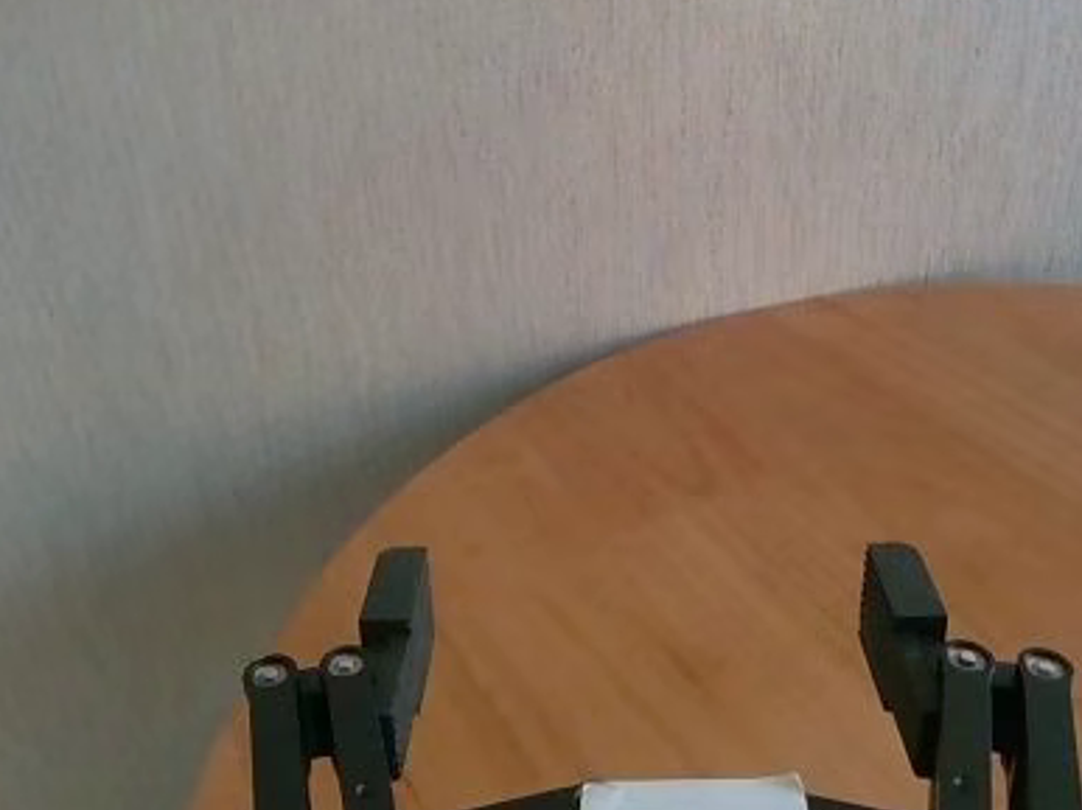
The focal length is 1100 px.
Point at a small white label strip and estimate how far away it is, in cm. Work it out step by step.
Pixel: (763, 802)
Endpoints: (581, 802), (805, 802)
Size in the image = 805 − 581 = 224 px
Real size ≈ 2.2 cm
Depth = focal length × real size / size in the image = 1100 × 2.2 / 224 = 10.8 cm
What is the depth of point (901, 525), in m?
0.41
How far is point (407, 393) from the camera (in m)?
0.53
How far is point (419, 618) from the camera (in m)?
0.16
